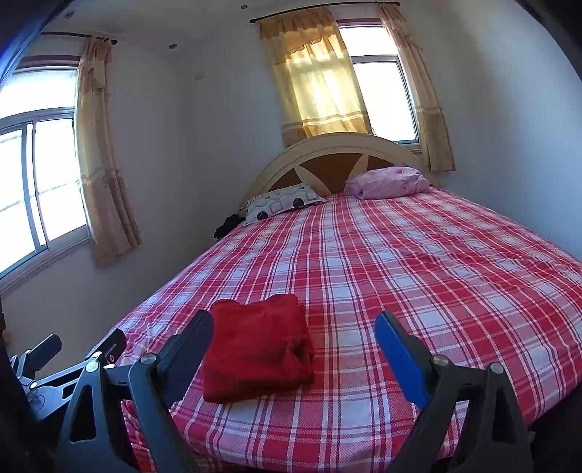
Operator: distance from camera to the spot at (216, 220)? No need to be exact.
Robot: 2.27 meters
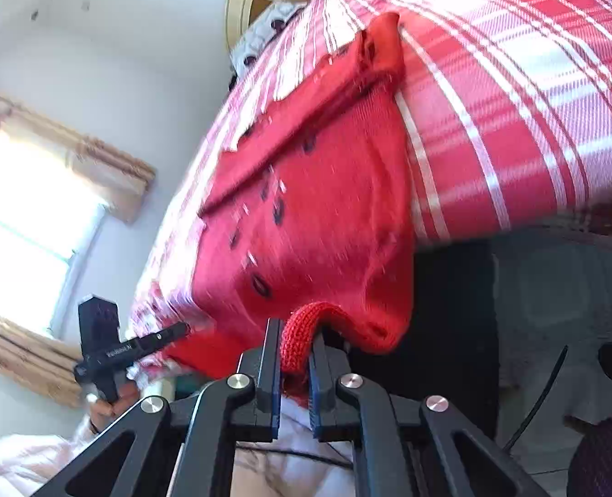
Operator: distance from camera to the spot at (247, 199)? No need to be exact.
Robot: 0.37 meters
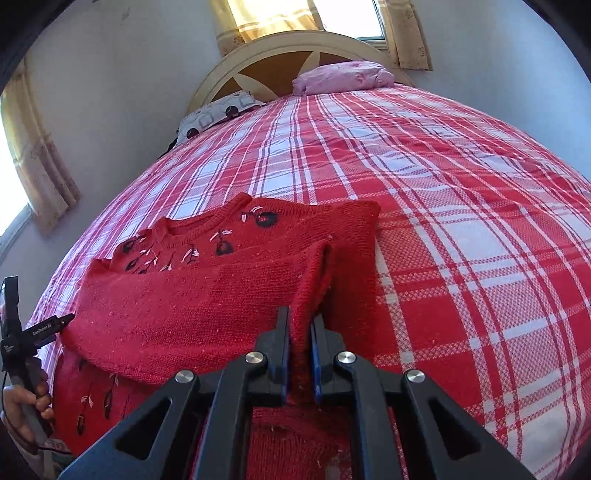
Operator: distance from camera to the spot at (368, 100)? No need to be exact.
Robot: 0.67 meters
